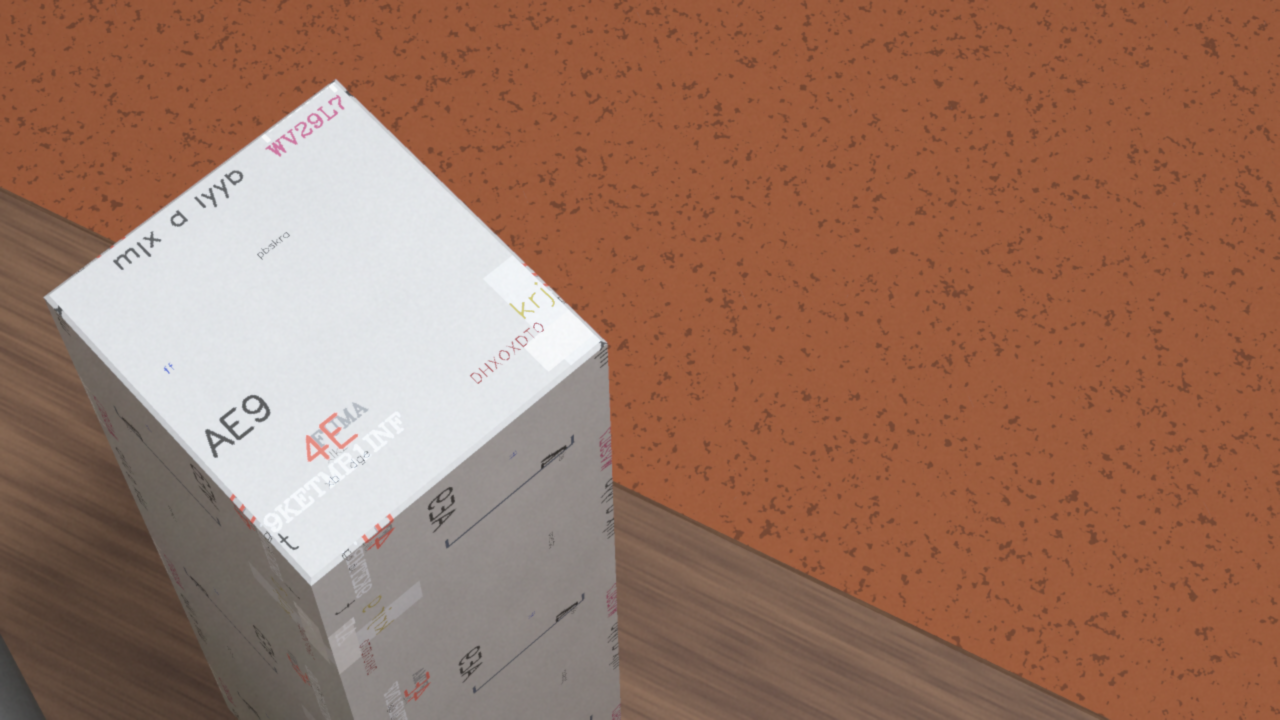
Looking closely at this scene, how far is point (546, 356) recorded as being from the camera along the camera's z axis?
1.403 feet

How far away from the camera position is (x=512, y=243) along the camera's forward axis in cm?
169.0

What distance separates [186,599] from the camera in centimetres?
54.8

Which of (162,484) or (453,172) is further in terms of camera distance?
(453,172)

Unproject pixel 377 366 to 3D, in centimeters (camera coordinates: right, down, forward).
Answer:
(-4.3, 0.1, 42.7)

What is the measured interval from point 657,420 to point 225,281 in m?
1.202

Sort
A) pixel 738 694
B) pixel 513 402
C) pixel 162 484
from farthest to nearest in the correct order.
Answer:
pixel 738 694, pixel 162 484, pixel 513 402

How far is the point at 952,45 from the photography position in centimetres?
175.7

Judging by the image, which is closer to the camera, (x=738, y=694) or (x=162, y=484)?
(x=162, y=484)

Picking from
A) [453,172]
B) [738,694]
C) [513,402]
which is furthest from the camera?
[453,172]

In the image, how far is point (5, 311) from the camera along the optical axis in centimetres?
67.1

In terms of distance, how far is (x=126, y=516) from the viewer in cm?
64.6

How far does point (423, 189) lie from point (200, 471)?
0.062 metres

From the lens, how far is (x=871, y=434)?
1.628m

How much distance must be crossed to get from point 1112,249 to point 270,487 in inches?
52.11

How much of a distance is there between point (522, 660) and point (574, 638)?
0.059 feet

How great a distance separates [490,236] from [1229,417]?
4.130ft

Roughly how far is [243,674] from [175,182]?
1.192 metres

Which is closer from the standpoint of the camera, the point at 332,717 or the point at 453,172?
the point at 332,717

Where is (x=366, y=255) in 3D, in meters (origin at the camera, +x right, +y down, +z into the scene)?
(-0.046, -0.018, 0.436)

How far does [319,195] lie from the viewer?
1.449 feet

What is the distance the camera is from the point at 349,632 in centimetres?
43.7

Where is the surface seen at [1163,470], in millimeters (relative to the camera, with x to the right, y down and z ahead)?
(326, 69, 1615)
